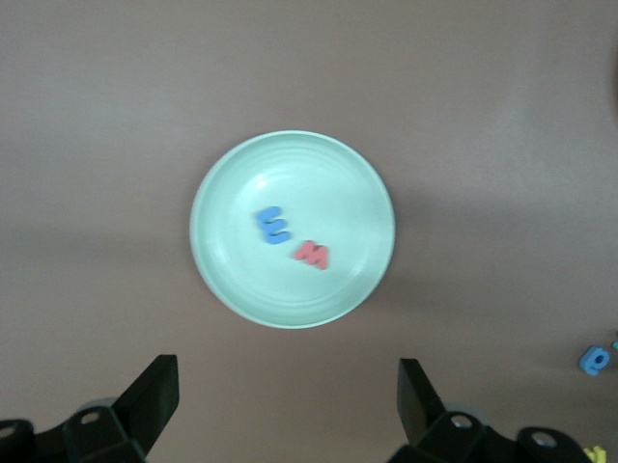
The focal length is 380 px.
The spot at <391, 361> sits 43.4 centimetres from the camera.
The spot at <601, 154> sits 40.4 centimetres from the camera.
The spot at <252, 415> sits 43.7 centimetres from the camera.
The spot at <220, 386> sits 42.8 centimetres from the camera.
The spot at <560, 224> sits 41.5 centimetres from the camera.
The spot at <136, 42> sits 35.6 centimetres from the camera.
